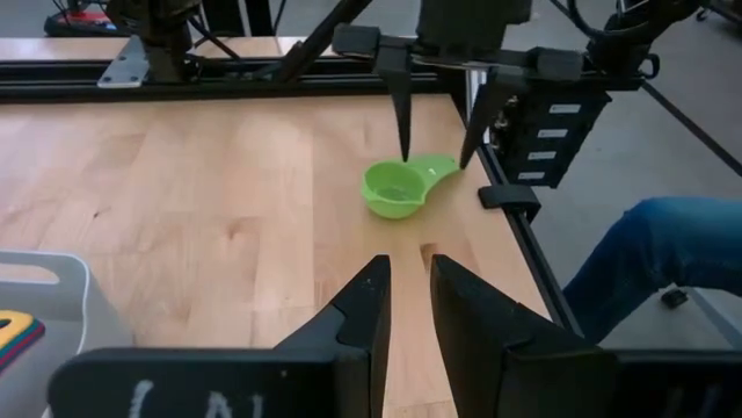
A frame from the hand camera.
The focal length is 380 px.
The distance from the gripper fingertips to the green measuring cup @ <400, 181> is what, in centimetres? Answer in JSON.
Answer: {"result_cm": 25}
